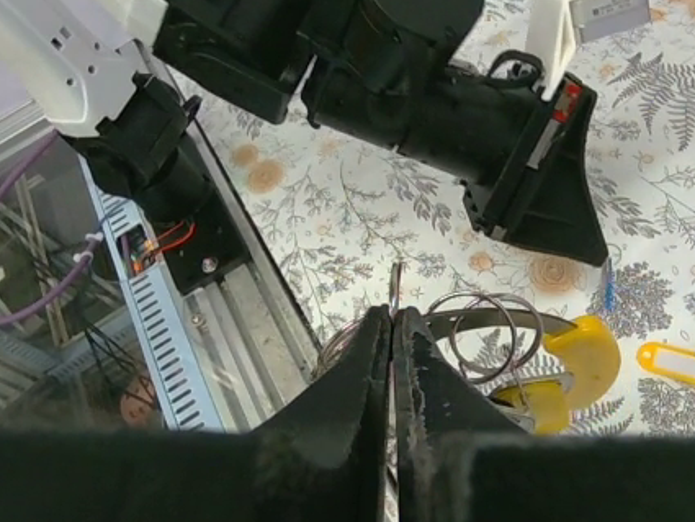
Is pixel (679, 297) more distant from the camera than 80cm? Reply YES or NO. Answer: NO
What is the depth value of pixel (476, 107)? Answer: 33.5cm
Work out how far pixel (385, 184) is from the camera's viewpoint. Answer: 57.1cm
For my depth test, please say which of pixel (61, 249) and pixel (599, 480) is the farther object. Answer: pixel (61, 249)
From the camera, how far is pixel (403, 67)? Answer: 29.9cm
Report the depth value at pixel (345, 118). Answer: 34.3cm
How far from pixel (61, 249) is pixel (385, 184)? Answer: 33.9cm
